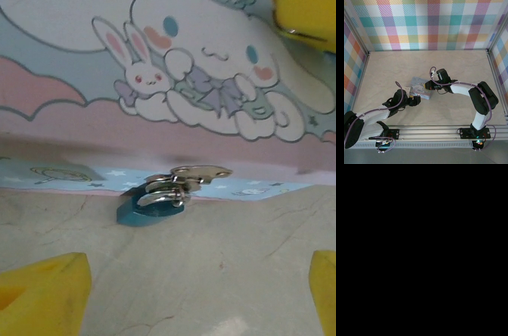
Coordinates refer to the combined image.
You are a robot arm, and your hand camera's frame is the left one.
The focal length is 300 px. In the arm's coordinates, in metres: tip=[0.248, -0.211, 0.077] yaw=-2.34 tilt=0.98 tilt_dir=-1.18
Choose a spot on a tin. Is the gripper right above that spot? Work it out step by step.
Tin: at (73, 117)
Where the gripper would land: (134, 273)
Offset right in the image ≈ -0.045 m
Offset up in the image ≈ 0.033 m
Image right, in the arm's axes = (cos(yaw), sin(yaw)) = (cos(-2.34), sin(-2.34)) = (-0.696, -0.718)
Image up, in the arm's axes = (-sin(yaw), cos(yaw)) = (0.718, -0.696)
Move = offset right × image right + offset up × image up = -0.045 × (-0.696, -0.718) + 0.033 × (0.718, -0.696) = (0.055, 0.009) m
Target = tip + move = (0.248, -0.211) + (0.055, 0.009) = (0.303, -0.202) m
Length of the move = √(0.055² + 0.009²) = 0.056 m
Lined up (within 0.02 m)? 0.056 ≥ 0.02, so no
